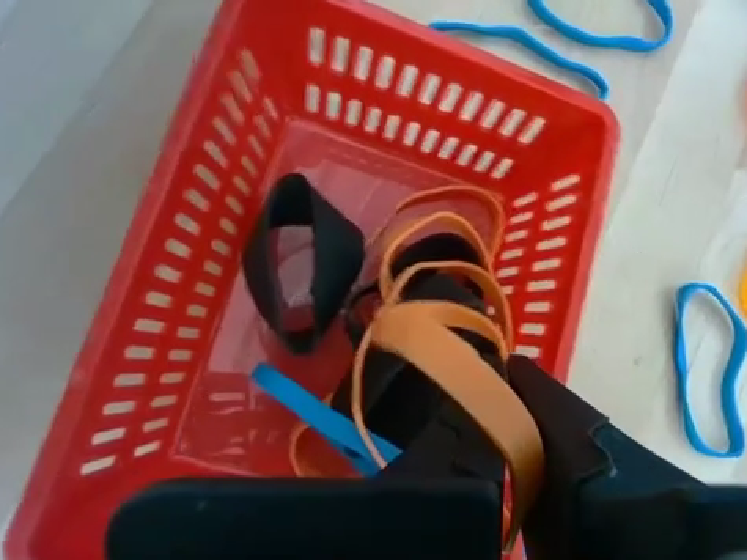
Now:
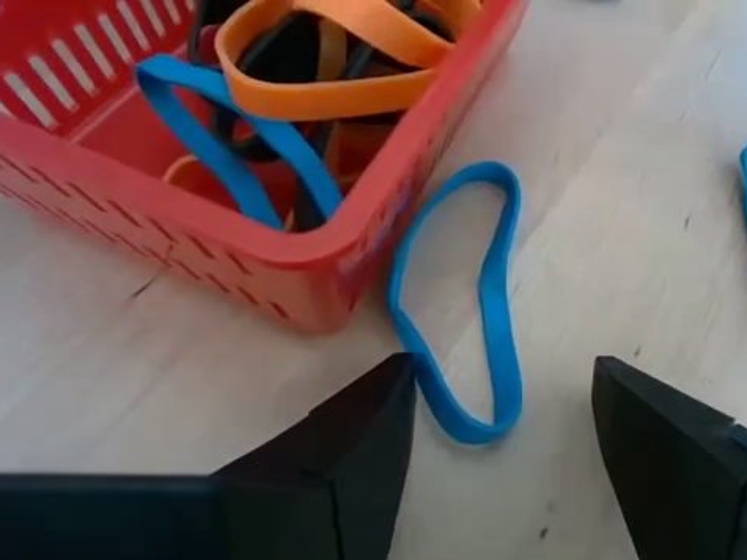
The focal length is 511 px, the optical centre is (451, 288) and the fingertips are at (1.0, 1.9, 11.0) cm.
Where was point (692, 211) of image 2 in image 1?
[642, 350]
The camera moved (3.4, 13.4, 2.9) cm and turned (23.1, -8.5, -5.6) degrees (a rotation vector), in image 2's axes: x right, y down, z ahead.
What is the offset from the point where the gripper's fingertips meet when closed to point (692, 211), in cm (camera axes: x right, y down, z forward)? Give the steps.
Match in image 1: (642, 350)
Lens distortion: small
Without the rotation = (642, 350) rotated by (-23.1, 8.5, 5.6) degrees = (755, 628)
Parallax in y = 628 - 211 = 417 px
Pixels from centre = 628 - 288 = 340 px
Depth = (focal length * move down - pixels from centre * move ahead) / parallax = (511 * 13.4 - 340 * 2.9) / 417 = (6847.4 - 986) / 417 = 5861.4 / 417 = 14.1 cm
Right of the camera = (x - centre x) * depth / focal length = (692 - 451) * 14.1 / 511 = 6.6 cm
Down from the camera = (y - centre y) * depth / focal length = (211 - 288) * 14.1 / 511 = -2.1 cm
From the fingertips = (right, down, depth) - fingertips = (6.6, -2.1, 14.1) - (1.0, 1.9, 11.0) = (5.6, -4.0, 3.1) cm
Would the fingertips close on that exact spot? no
